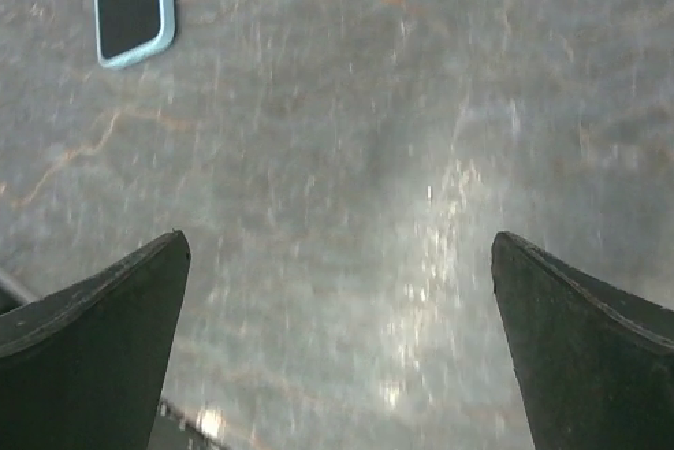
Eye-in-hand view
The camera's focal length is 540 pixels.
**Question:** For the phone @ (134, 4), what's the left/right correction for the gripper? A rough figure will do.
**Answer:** 0.15 m left.

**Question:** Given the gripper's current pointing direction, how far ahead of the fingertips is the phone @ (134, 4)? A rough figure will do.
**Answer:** About 0.27 m, forward only.

